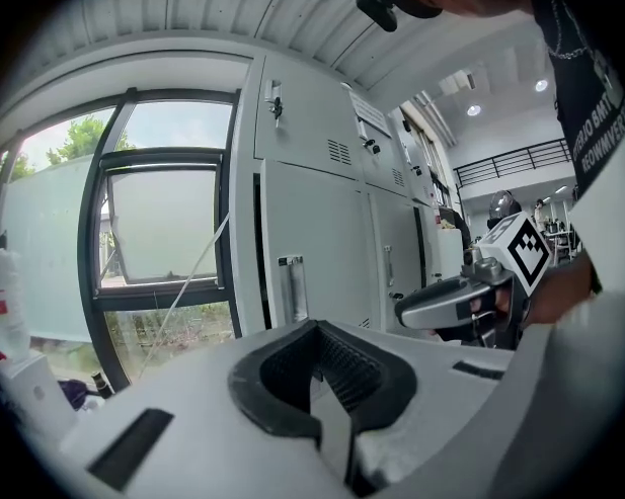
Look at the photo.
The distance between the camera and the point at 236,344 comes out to 7 cm.
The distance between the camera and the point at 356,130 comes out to 40 cm.
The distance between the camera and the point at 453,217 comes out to 171 cm.
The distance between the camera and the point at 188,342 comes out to 74 cm.
